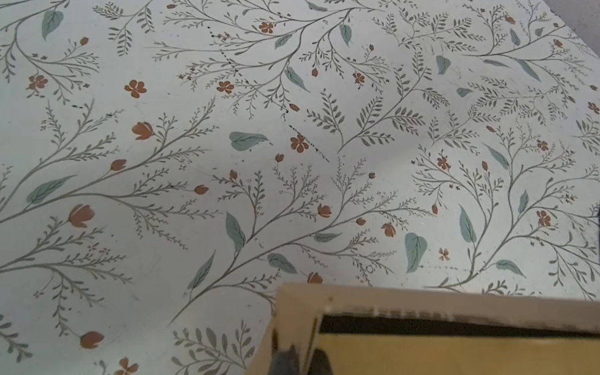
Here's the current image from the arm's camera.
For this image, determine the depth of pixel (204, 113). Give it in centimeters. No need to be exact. It's about 31 cm away.
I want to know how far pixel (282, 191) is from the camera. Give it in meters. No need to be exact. Depth: 0.30 m.
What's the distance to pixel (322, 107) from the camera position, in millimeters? Close to 348 mm.
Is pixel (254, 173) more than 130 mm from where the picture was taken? yes
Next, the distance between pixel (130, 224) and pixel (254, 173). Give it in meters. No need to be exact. I'd say 0.09 m.
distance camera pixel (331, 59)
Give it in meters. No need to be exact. Close to 0.38 m.
